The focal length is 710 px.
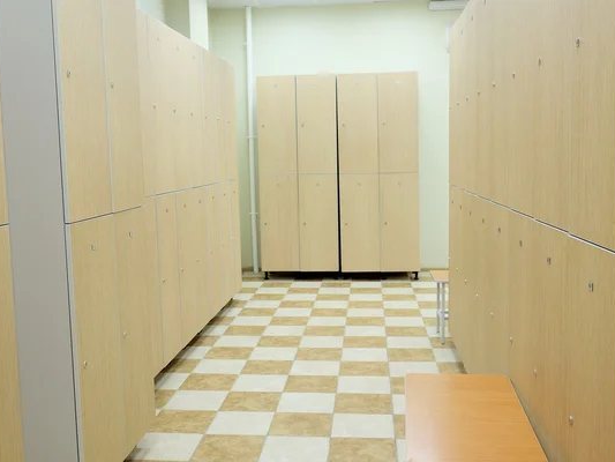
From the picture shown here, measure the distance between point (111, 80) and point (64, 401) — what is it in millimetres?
1436

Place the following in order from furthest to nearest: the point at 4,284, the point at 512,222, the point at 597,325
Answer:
the point at 512,222, the point at 4,284, the point at 597,325

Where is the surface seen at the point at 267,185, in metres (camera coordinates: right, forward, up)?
(-0.49, 8.62, 0.56)

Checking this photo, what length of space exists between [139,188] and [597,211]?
236 cm

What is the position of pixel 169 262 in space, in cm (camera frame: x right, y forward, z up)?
(-99, 505, -23)

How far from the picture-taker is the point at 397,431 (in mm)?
3986

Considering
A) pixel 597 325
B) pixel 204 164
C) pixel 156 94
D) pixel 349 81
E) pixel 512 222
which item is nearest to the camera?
pixel 597 325

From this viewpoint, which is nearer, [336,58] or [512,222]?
[512,222]

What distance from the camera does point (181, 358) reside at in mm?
5544

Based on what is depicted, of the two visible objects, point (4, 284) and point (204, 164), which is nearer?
point (4, 284)

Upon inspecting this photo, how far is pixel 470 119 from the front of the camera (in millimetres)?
4479

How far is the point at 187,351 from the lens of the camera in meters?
5.73

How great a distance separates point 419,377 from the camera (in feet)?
10.9

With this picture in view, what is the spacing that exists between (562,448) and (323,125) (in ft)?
21.2

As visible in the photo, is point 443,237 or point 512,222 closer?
point 512,222

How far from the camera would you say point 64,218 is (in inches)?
108

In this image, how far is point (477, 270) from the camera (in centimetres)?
433

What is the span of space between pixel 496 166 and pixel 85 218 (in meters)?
2.04

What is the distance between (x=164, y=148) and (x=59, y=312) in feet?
7.69

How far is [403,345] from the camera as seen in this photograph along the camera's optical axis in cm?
573

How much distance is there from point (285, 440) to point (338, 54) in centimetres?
607

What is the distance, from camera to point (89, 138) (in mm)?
2958

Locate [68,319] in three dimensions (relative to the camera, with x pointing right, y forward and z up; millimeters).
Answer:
(-950, 2798, -351)
